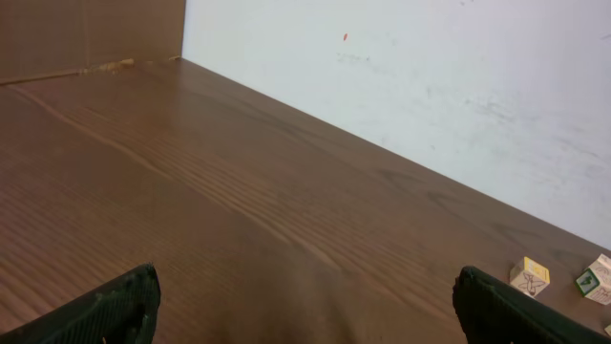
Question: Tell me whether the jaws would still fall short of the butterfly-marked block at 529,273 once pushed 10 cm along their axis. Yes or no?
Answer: Yes.

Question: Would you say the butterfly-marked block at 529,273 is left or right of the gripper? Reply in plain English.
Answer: In the photo, the butterfly-marked block at 529,273 is found to the right of the gripper.

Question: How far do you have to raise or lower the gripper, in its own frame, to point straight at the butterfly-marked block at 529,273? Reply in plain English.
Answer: In the gripper's own frame, the vertical correction needed to align with the butterfly-marked block at 529,273 is 20.0 cm down.

